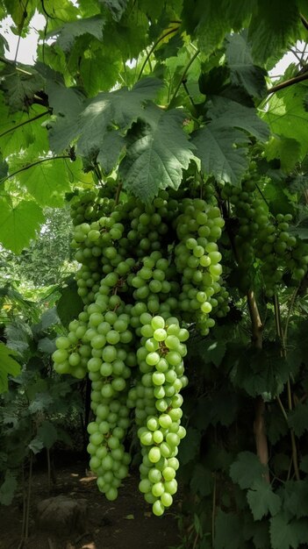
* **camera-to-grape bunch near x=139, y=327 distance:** 97 centimetres
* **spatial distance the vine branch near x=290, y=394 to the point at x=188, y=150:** 64 centimetres
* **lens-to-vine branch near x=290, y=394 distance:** 136 centimetres
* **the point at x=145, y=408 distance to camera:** 96 centimetres
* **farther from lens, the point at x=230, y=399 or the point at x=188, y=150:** The point at x=230, y=399
